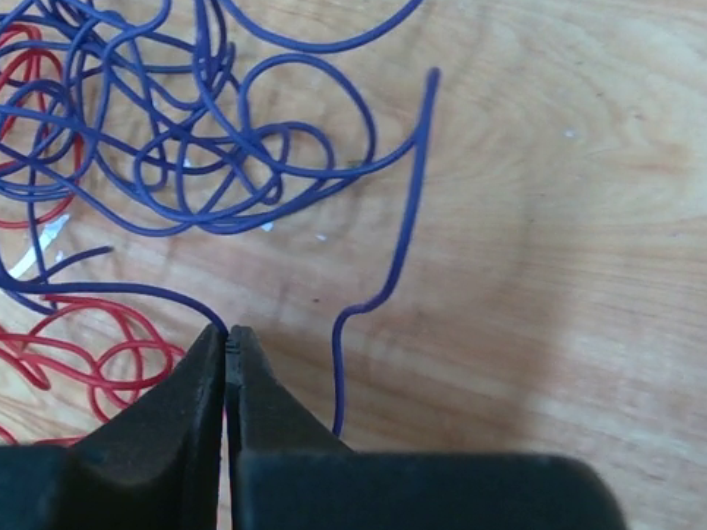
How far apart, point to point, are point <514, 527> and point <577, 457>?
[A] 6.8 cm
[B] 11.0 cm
[B]
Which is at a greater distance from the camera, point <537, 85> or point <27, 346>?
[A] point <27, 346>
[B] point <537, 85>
[A]
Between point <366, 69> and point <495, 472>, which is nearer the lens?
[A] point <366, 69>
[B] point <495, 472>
[B]
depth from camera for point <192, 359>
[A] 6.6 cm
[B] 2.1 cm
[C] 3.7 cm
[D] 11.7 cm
[D]
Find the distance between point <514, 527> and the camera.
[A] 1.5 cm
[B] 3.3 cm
[B]
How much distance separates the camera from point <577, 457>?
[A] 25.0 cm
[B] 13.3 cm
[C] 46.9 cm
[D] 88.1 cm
[B]
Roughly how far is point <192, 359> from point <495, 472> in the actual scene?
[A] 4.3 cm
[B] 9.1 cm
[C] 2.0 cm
[B]
